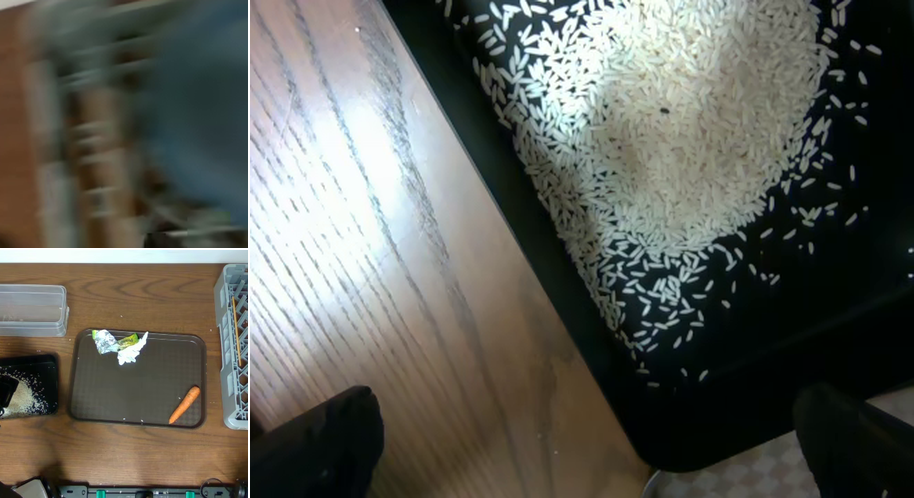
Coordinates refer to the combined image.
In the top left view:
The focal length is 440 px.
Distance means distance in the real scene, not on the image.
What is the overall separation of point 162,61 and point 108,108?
119 mm

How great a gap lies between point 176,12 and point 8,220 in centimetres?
26.5

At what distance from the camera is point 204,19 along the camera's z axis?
12.74 inches

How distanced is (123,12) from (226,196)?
20.1cm

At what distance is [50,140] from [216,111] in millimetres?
128

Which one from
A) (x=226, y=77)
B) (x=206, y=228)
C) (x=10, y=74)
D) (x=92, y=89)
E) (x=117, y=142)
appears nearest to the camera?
(x=226, y=77)

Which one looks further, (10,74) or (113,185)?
(10,74)

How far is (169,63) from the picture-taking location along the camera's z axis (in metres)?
0.339

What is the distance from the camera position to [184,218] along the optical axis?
1.317 ft

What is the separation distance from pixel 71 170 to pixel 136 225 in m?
0.075

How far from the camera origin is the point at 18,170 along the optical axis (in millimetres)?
446

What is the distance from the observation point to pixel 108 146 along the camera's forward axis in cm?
43.1

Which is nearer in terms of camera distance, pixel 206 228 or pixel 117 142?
pixel 206 228

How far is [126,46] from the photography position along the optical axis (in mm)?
474

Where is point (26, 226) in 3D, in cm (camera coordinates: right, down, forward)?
(-9.5, 10.1, 42.3)

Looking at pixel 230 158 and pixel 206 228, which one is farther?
pixel 206 228

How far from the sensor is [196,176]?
345 millimetres

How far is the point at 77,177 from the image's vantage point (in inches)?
16.48

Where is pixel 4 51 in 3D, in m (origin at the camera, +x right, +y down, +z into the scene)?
(-0.141, -0.086, 0.505)

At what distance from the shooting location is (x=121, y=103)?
17.65 inches

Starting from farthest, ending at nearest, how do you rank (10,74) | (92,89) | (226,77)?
1. (10,74)
2. (92,89)
3. (226,77)

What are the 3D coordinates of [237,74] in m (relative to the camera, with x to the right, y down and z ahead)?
(0.074, -0.034, 0.324)

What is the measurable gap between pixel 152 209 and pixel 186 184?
60 millimetres
